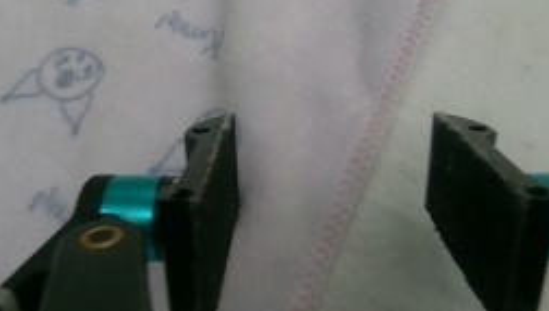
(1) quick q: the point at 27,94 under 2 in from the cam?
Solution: No.
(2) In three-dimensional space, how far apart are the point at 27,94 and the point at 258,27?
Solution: 3 in.
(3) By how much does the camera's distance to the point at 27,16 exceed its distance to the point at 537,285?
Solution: 3 in.
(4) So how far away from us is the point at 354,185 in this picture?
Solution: 5 in.
